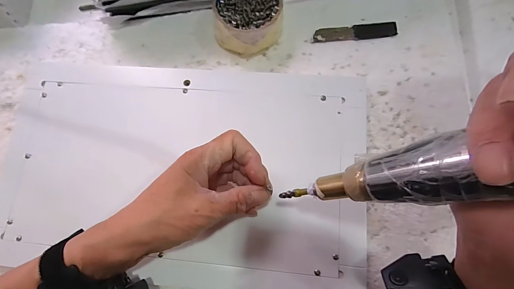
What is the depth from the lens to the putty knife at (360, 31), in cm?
32.6
